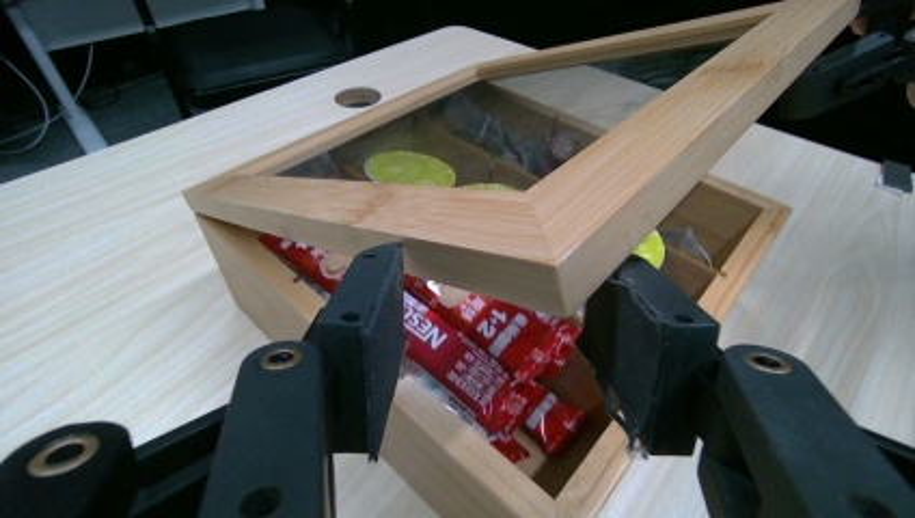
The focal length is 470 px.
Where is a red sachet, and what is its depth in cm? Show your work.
Position in the image: (445, 355)
Opposite edges: (438, 382), (474, 344)
Span in the image = √((474 − 438)² + (382 − 344)²) = 52 px
Real span ≈ 2.0 cm
Depth = focal length × real span / span in the image = 470 × 2.0 / 52 = 18.1 cm
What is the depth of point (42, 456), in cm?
5.1
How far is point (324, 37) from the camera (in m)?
1.176
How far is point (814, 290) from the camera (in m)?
0.314
